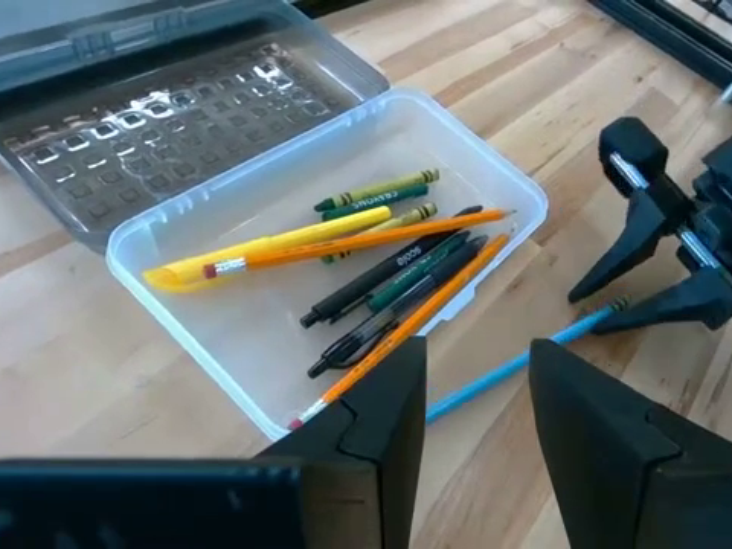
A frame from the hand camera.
Question: If the thin blue pencil at pixel <578, 328> slid sideways at a constant speed, which way, left or right, would get it out of the photo later?
Answer: Left

Question: If you packed items into a bag while scanning the picture left to right, would the orange pencil at pixel <443, 296> go in after the thin blue pencil at pixel <578, 328>?
Answer: No

Question: If you convert top-origin pixel y to y-up coordinates using y' = height - y, which has the larger y', the green crayon at pixel <412, 191> or the orange pencil at pixel <443, 296>?
Answer: The green crayon

